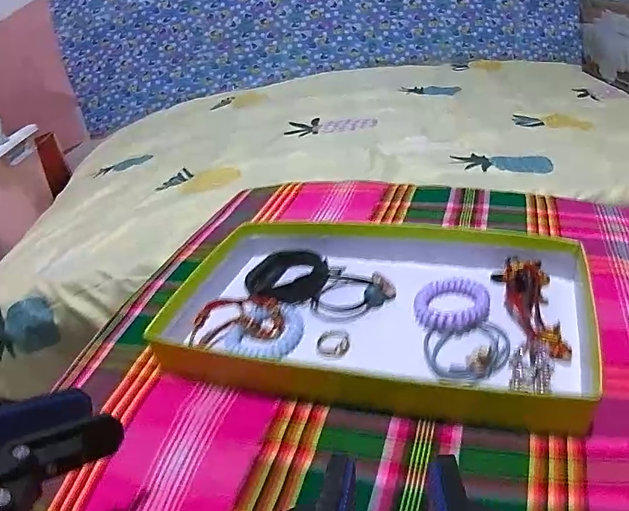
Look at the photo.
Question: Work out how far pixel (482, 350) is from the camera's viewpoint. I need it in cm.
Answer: around 25.5 centimetres

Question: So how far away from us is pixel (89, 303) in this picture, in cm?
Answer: around 60.5 centimetres

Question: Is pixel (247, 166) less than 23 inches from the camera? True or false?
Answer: false

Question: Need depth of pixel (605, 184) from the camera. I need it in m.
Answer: around 0.594 metres

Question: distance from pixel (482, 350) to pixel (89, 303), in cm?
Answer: around 55.0 centimetres

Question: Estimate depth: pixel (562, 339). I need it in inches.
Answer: around 10.2 inches

